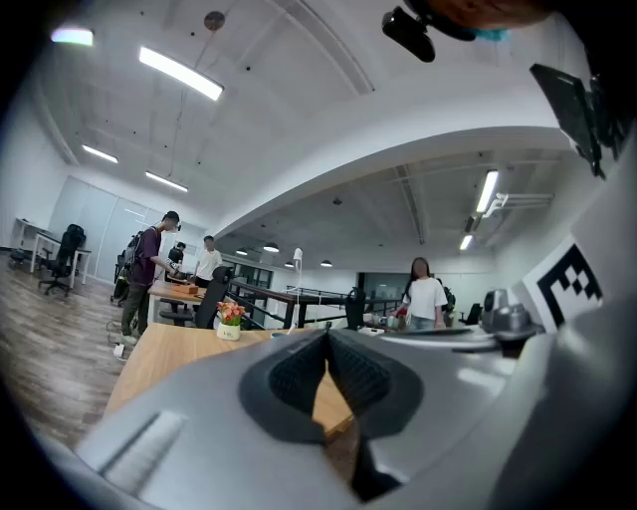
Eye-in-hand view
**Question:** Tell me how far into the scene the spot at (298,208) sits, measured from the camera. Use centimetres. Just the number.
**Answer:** 426.7

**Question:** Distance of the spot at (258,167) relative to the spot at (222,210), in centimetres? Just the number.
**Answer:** 250.3

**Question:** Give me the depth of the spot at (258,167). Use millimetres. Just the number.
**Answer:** 3041

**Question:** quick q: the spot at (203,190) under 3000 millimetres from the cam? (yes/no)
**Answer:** no

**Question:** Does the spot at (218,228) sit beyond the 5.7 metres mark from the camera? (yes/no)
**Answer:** no

